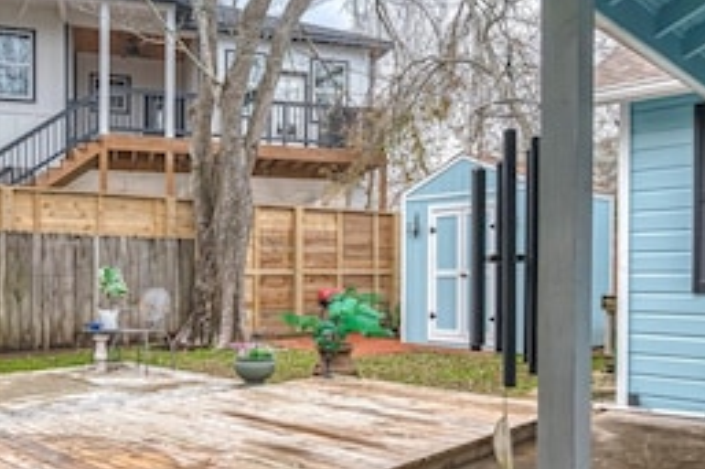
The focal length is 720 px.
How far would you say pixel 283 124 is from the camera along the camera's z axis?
12969mm

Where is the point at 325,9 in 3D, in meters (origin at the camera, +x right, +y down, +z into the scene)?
(-0.45, -3.33, 10.95)

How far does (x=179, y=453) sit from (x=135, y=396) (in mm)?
2104

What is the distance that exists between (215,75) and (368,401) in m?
5.69

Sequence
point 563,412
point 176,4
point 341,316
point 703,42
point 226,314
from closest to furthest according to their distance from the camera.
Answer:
1. point 563,412
2. point 703,42
3. point 341,316
4. point 226,314
5. point 176,4

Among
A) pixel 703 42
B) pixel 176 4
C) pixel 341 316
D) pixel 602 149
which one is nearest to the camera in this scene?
pixel 703 42

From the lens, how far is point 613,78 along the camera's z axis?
19.0ft

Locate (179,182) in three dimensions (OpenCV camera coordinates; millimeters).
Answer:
(-3253, -932, 13280)

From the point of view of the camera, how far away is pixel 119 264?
9.56 meters

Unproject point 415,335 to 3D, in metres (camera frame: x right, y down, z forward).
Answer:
(0.91, 1.54, 10.70)

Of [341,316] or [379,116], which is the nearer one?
[341,316]

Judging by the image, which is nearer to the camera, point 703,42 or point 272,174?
point 703,42

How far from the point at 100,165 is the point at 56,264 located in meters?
2.59

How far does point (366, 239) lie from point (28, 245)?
18.1ft

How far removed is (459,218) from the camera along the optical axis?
1003cm

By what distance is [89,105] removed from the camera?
1187 centimetres

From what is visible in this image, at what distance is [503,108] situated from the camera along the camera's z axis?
37.6ft

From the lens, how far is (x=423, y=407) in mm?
5528

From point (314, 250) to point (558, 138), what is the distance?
32.5 feet

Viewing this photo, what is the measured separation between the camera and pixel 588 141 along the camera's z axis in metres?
1.79

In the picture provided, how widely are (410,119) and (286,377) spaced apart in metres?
4.30

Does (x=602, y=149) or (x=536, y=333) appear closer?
(x=536, y=333)

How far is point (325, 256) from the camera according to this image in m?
11.7
